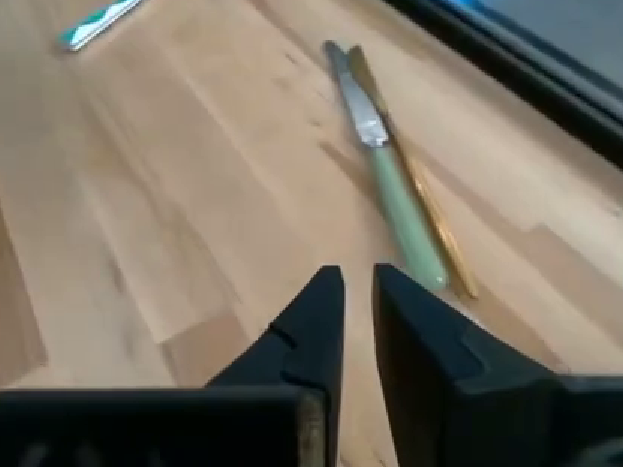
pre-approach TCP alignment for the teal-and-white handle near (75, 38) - 19.1 centimeters left; 4.4 centimeters up
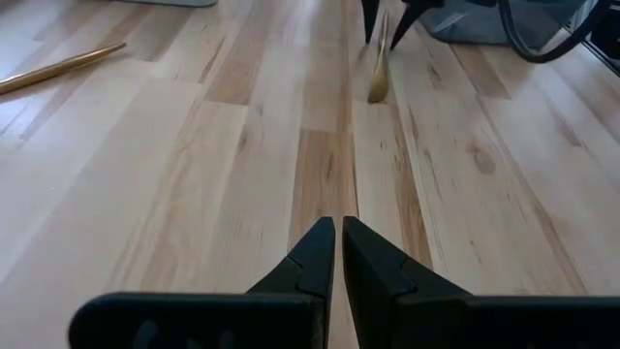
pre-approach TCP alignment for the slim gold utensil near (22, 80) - 23.2 centimeters left; 4.3 centimeters up
